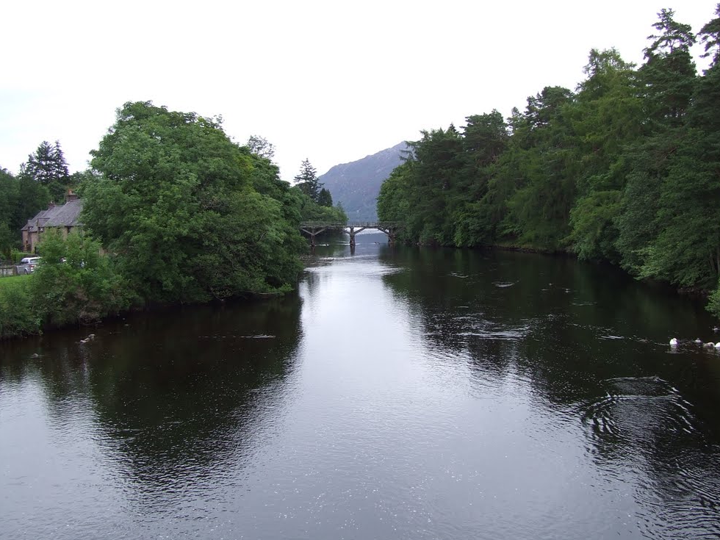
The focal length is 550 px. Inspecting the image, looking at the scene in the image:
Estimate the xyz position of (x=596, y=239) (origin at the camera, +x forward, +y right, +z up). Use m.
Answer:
(50.83, 21.72, 2.78)

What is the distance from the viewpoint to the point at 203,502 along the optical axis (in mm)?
13558

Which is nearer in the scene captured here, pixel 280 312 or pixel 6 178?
pixel 280 312

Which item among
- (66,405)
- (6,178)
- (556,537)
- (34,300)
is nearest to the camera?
(556,537)

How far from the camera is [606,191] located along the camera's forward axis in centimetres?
4885

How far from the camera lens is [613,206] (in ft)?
150

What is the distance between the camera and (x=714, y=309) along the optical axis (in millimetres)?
26824

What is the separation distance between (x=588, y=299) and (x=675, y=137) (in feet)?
37.5

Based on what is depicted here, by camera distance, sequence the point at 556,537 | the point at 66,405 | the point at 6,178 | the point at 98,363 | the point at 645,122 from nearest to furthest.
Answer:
1. the point at 556,537
2. the point at 66,405
3. the point at 98,363
4. the point at 645,122
5. the point at 6,178

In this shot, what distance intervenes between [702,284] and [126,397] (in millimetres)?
34366

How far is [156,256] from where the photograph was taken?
114 feet

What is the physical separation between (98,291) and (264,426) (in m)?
18.7

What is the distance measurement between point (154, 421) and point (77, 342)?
40.6 feet

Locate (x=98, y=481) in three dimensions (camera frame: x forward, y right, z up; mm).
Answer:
(14592, -6863, -5543)

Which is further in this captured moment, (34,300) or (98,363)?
(34,300)

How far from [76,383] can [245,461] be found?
33.6 ft

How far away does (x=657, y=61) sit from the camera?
1545 inches

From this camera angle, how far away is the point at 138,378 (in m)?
22.6

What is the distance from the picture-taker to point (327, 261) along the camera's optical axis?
7145cm

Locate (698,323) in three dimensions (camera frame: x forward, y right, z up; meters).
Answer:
(28.60, 17.49, -2.77)

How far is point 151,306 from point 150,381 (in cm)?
1613

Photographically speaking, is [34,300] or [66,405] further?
[34,300]

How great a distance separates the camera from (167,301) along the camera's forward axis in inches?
1492
